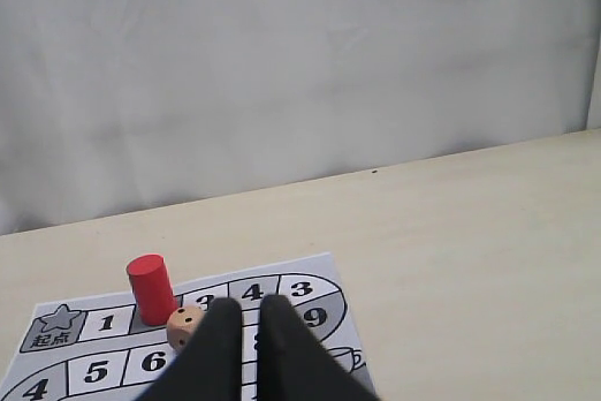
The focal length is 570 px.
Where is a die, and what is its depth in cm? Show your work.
Position in the image: (184, 319)
Edges: (169, 343), (193, 305)
Size in pixels = sqrt((193 - 169)^2 + (343 - 305)^2) = 45 px
Actual size ≈ 3.6 cm
Distance from the camera = focal length * actual size / size in pixels = 570 * 3.6 / 45 = 45.6 cm
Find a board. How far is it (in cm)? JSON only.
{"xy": [88, 355], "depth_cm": 48.5}
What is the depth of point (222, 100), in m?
0.69
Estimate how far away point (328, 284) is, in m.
0.51
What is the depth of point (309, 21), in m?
0.66
